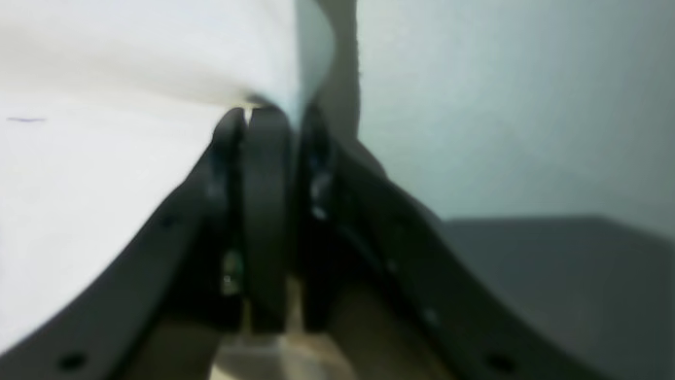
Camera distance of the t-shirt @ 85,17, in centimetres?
Depth: 12.2 centimeters.
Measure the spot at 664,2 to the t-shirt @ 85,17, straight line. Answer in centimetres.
~12.7 centimeters
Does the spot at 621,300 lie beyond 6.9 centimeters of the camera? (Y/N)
Y
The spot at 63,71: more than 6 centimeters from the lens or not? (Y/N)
Y
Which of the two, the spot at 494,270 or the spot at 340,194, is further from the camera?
Farther: the spot at 494,270
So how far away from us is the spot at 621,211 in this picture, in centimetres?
I'd estimate 11.6 centimeters.
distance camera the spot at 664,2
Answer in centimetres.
Its depth is about 11.0 centimeters.
